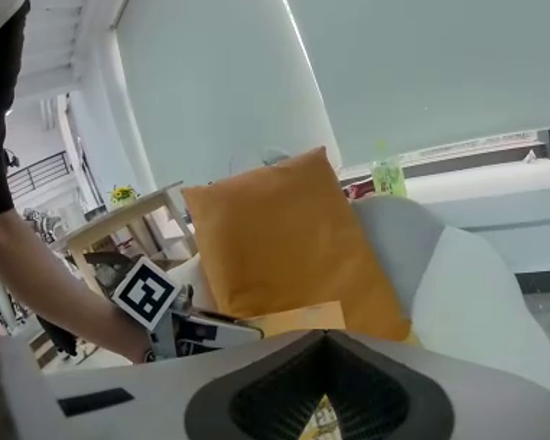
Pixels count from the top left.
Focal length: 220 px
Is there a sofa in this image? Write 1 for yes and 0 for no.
1
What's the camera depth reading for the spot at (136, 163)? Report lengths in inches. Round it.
By my estimate, the spot at (136, 163) is 75 inches from the camera.
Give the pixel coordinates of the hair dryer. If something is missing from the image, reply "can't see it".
can't see it
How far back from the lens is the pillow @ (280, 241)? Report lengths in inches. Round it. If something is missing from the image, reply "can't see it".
In camera coordinates, the pillow @ (280, 241) has a depth of 17 inches.
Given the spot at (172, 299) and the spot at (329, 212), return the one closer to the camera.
The nearer to the camera, of the spot at (172, 299) and the spot at (329, 212), is the spot at (172, 299).
